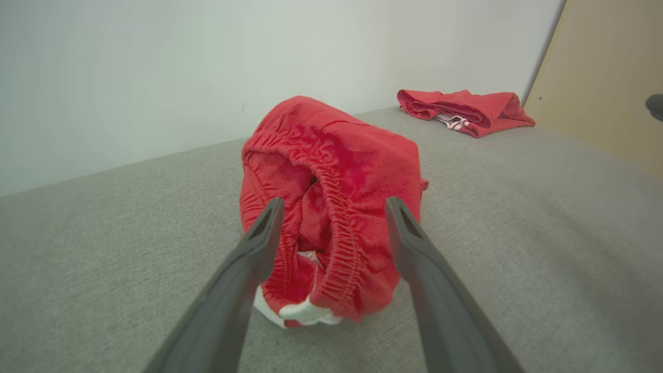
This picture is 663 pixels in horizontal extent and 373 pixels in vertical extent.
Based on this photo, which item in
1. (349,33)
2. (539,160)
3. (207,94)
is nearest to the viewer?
(539,160)

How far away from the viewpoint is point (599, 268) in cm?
21.5

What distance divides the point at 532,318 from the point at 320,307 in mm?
163

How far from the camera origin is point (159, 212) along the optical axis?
225 millimetres

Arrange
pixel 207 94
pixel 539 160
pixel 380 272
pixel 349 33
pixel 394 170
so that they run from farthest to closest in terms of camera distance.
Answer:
pixel 349 33
pixel 207 94
pixel 539 160
pixel 394 170
pixel 380 272

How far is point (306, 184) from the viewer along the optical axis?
0.517 ft

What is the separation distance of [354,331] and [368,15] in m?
0.64

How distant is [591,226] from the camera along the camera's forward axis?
25.7cm

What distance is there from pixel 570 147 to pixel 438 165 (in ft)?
0.95

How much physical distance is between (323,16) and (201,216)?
0.50m

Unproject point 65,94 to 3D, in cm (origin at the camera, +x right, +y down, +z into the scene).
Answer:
(-40.1, -15.6, 36.1)

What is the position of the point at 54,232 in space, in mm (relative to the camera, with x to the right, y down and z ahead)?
(-232, 30, 201)

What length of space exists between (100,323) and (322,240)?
14.3 cm

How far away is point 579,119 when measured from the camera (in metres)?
0.93

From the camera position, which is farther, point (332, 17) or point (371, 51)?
point (371, 51)

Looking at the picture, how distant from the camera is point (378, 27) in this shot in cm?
59.0

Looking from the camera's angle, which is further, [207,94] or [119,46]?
[207,94]

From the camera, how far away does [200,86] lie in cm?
45.6

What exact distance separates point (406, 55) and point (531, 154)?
0.45 metres

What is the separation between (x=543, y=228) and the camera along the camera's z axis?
247 mm

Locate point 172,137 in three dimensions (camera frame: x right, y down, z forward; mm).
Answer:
(-297, -114, 470)

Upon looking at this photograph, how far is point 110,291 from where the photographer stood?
0.529ft

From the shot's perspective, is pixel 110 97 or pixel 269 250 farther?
pixel 110 97
